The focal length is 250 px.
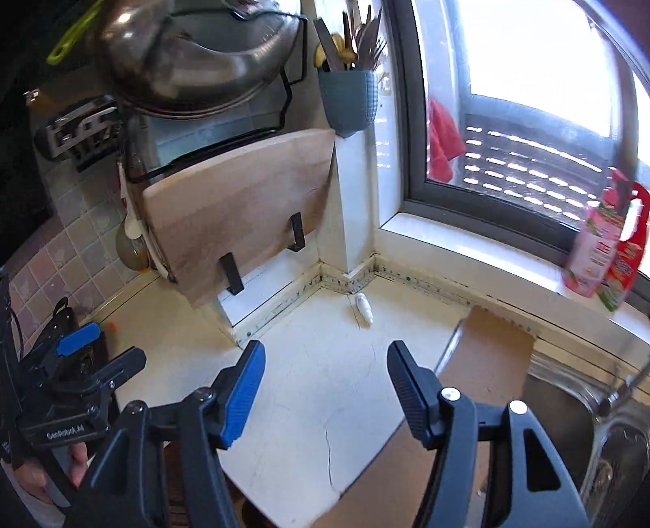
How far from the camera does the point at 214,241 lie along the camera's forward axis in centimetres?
31.4

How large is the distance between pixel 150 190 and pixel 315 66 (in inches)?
11.69

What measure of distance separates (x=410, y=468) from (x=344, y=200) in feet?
1.554

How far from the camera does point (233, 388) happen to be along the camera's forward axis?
0.266 feet

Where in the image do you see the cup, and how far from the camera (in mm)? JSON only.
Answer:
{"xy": [349, 101], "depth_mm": 318}

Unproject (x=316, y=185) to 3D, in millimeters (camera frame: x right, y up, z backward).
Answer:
(-17, 164, -417)

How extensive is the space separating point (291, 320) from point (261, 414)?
0.217 m

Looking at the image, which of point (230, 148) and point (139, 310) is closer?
point (230, 148)

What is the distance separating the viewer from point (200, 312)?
1.903 feet

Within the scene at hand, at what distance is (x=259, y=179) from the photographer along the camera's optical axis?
308mm

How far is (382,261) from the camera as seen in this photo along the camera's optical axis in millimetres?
600

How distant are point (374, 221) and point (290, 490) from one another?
56.1 cm

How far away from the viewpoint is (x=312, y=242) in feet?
1.867

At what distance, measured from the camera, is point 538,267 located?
1.275 ft

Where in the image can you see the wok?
(195, 56)

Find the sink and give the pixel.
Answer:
(609, 438)

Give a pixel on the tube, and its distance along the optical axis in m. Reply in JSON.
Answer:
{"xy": [364, 307], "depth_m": 0.504}

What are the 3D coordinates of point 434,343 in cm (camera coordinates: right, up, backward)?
(20.8, -12.5, -43.2)

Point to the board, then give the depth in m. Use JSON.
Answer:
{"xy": [240, 215], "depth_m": 0.323}

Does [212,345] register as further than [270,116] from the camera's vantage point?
Yes

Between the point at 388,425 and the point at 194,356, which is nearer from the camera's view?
the point at 388,425

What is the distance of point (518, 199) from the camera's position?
1.420 feet
